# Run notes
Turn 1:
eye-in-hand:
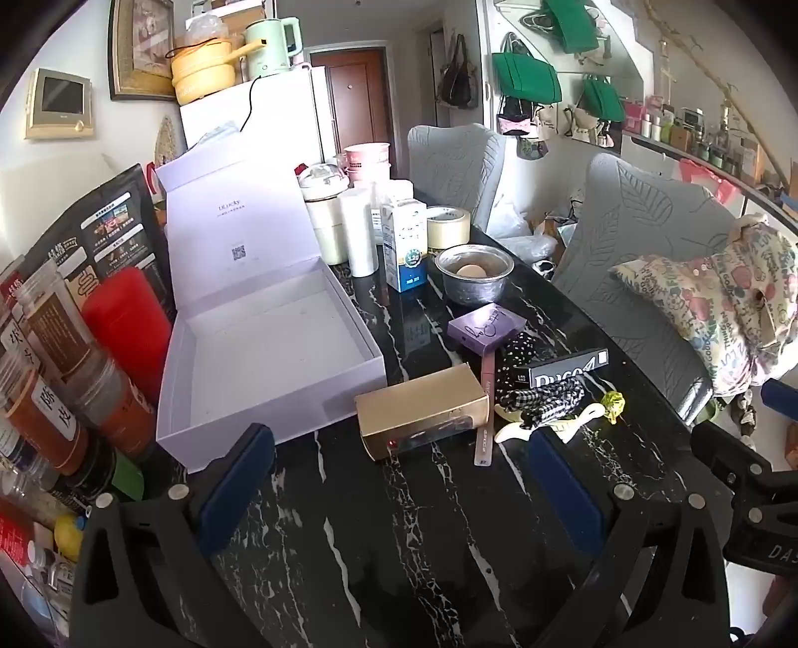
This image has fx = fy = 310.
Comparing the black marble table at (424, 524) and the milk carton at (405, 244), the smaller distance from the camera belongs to the black marble table.
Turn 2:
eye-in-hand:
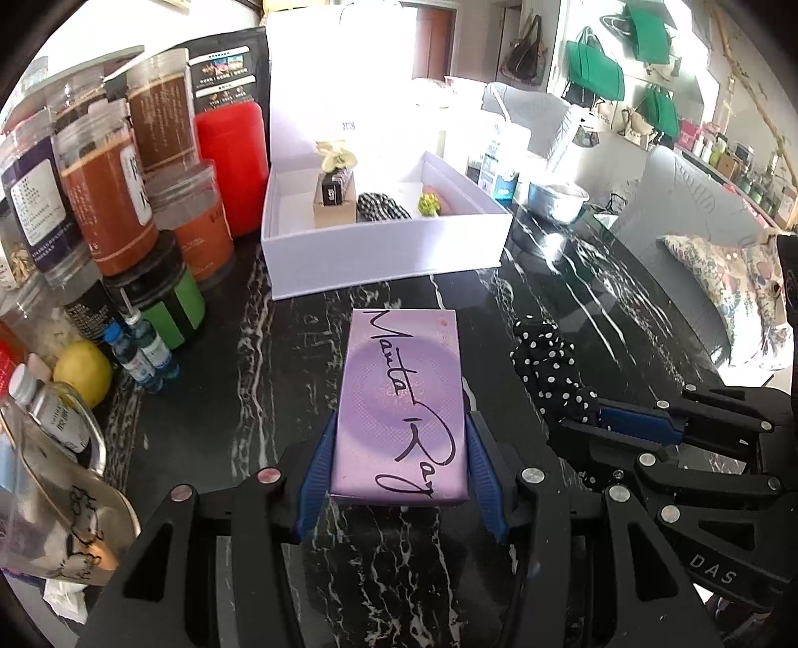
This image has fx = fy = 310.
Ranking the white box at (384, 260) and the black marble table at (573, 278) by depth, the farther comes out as the black marble table.
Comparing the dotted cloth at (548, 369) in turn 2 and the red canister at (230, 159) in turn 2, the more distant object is the red canister.
